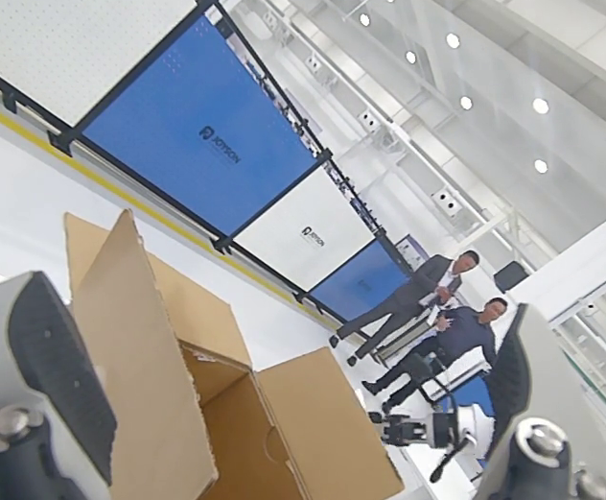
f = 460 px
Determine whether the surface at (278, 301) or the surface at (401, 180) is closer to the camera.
surface at (278, 301)
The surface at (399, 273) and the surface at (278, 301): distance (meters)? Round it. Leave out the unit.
2.0
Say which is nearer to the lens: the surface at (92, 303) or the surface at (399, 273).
surface at (92, 303)
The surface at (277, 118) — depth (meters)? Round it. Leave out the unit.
3.2
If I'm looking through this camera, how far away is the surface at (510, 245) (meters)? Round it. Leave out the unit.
7.6
